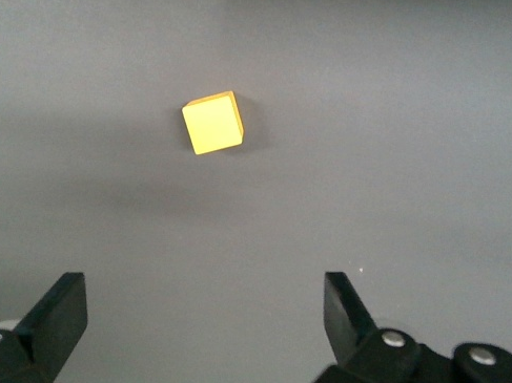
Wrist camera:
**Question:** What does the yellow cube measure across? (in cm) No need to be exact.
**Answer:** 5 cm

